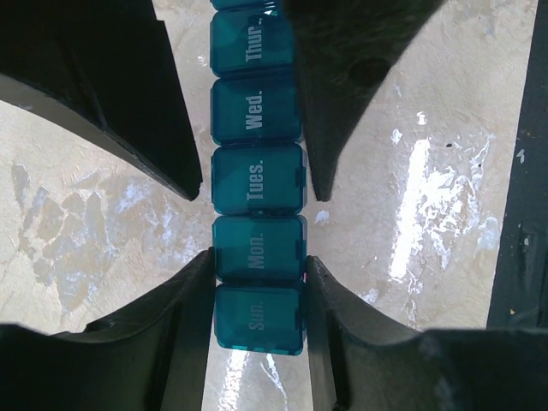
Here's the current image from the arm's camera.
So how far away from us is the surface at (415, 192) in this picture?
Answer: approximately 0.208 metres
The surface at (53, 69) or the surface at (152, 269): which one is farther away from the camera?
Answer: the surface at (152, 269)
The surface at (53, 81) from the surface at (111, 337), distance?
Answer: approximately 0.059 metres
From this vantage point, how far off is the surface at (15, 289)?
Answer: approximately 0.235 metres
distance the surface at (81, 113) and the surface at (53, 69)
Answer: approximately 0.012 metres
